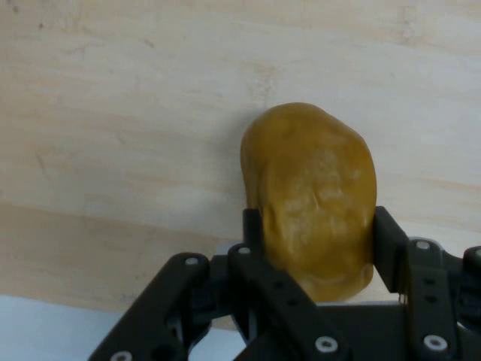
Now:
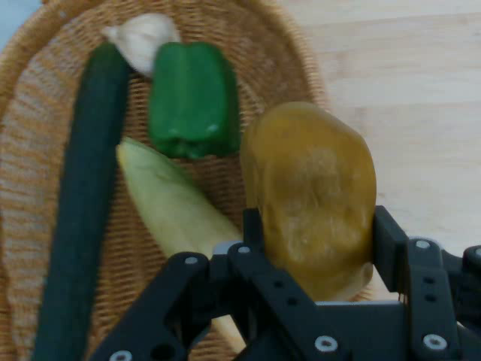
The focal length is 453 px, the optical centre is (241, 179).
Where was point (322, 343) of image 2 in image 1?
on the gripper
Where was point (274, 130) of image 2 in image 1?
moved
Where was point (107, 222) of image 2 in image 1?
out of view
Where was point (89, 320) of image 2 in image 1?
out of view
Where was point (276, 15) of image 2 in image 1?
out of view
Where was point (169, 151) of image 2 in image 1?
out of view
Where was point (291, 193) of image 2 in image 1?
moved
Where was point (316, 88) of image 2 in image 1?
out of view
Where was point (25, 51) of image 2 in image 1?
out of view
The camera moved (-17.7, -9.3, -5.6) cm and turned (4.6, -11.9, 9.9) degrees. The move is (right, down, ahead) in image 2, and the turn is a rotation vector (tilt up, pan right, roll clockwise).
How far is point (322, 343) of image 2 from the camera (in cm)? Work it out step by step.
Same point in image 1: it moves with the camera, so can't triangulate
Depth by eye ≈ 9.5 cm
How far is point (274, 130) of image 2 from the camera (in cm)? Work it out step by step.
Same point in image 1: it moved, so can't triangulate
Depth by eye ≈ 18.5 cm
